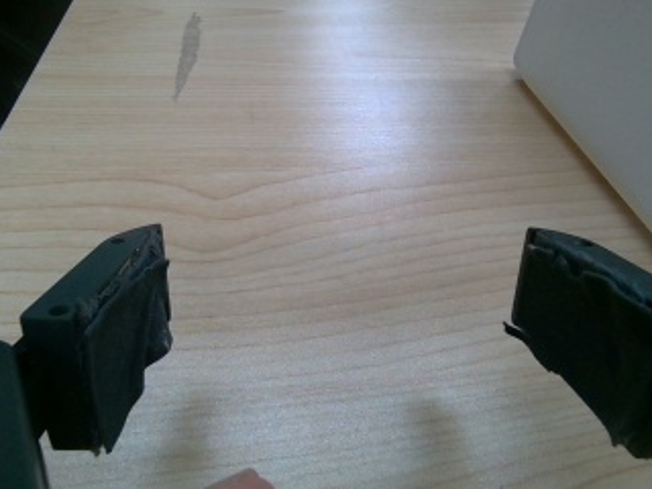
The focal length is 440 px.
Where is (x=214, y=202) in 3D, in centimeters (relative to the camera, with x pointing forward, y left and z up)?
(16.1, 4.1, 1.5)

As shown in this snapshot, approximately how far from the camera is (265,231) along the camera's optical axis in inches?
6.05

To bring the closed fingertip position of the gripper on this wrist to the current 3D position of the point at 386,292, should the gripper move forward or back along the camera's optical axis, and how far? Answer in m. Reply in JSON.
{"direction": "forward", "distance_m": 0.028}

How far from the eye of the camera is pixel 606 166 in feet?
0.605

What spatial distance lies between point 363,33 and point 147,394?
0.228 m

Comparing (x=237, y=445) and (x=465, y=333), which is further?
(x=465, y=333)

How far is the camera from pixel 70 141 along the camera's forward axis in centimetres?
17.6

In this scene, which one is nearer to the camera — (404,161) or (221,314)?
(221,314)

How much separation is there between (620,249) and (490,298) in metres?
0.059

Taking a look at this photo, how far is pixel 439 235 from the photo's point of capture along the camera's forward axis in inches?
6.32

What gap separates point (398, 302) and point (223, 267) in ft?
0.187

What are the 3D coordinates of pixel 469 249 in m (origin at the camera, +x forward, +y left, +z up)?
(0.157, -0.050, -0.002)

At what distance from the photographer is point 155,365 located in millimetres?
118

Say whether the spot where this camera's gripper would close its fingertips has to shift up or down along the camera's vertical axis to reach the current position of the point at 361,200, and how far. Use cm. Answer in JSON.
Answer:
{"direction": "up", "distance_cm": 2.4}

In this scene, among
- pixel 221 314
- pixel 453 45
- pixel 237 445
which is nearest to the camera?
pixel 237 445

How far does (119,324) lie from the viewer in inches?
2.76

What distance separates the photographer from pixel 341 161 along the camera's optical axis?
182mm

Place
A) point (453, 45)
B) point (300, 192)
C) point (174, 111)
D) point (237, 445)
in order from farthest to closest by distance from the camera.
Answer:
point (453, 45) → point (174, 111) → point (300, 192) → point (237, 445)

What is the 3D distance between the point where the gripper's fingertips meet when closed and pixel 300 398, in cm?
3.5

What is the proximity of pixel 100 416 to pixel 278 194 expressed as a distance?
11.2 centimetres

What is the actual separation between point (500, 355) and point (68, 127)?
0.188 metres

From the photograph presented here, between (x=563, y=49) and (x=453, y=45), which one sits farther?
(x=453, y=45)

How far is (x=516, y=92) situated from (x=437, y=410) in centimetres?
17.6

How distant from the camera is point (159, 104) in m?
0.197

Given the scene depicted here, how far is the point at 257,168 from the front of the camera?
17.5 cm

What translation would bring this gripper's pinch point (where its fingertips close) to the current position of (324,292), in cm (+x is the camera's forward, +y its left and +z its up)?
(2.6, 0.3, -0.8)

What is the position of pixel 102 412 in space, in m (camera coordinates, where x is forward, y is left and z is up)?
(0.066, 0.034, -0.026)
